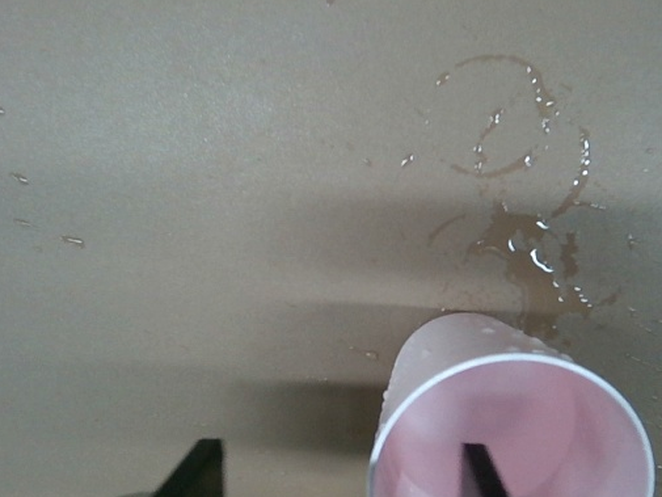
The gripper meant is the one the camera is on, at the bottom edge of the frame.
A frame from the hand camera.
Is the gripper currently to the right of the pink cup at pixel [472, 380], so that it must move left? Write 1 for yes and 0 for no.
0
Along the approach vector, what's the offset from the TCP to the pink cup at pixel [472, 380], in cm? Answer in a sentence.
Along the tool axis, the pink cup at pixel [472, 380] sits beyond the tool tip by 5 centimetres.
